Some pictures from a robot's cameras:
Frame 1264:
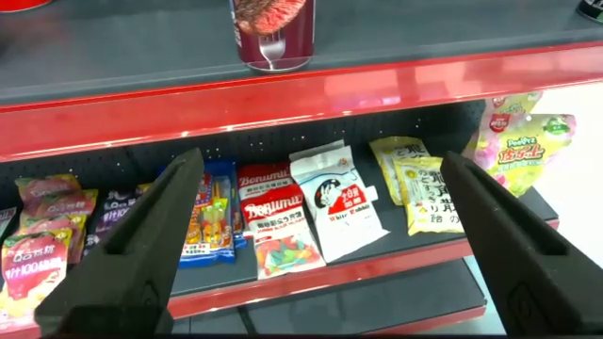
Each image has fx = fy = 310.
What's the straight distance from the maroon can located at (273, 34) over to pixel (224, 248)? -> 0.434 metres
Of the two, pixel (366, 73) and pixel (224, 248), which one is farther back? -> Pixel (224, 248)
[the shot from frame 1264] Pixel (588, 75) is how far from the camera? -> 0.289 metres
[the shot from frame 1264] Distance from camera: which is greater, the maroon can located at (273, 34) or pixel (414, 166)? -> Pixel (414, 166)
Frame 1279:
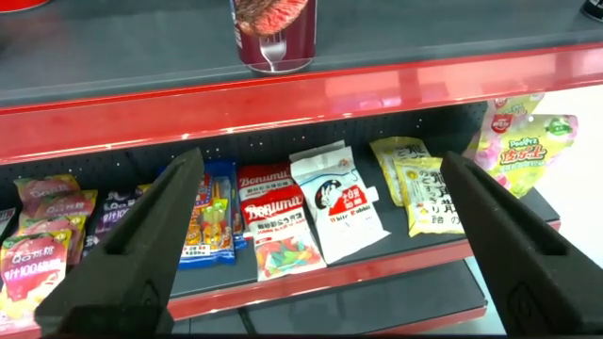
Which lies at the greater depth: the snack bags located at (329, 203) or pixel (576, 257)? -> The snack bags located at (329, 203)
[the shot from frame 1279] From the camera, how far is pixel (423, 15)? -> 0.308 metres
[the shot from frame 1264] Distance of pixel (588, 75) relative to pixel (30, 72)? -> 0.492 metres
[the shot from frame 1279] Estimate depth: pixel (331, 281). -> 0.589 metres
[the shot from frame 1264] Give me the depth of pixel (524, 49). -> 0.269 metres
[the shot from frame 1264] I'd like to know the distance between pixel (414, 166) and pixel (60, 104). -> 0.643 metres
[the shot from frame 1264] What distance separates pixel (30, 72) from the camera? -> 0.244 metres
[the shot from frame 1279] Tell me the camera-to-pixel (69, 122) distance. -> 0.222 metres
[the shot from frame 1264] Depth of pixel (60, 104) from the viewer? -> 0.221 metres
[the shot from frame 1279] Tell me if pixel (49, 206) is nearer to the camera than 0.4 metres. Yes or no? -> No
